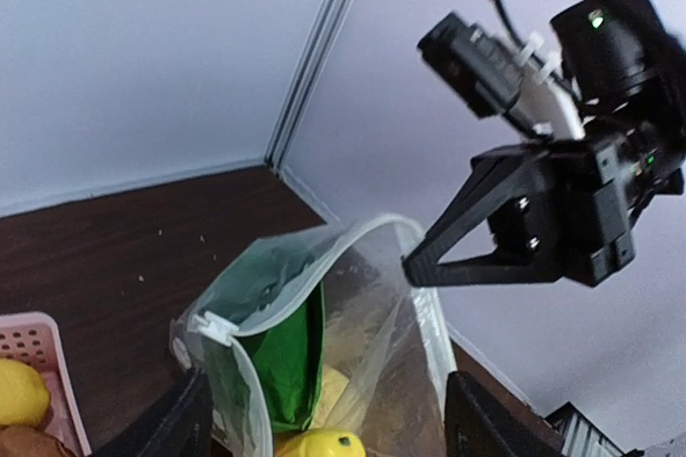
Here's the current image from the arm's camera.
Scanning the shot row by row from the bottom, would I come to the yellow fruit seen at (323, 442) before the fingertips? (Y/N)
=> Y
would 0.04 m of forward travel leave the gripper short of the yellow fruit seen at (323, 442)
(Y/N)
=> Y
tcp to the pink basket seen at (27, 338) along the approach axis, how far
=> 0.106 m
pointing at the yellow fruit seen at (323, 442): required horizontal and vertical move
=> left 0.002 m / down 0.125 m
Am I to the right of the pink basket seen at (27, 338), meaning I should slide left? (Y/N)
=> Y
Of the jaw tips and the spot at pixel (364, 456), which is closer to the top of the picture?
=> the jaw tips
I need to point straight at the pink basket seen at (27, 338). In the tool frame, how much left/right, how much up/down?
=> left 0.248 m / down 0.124 m
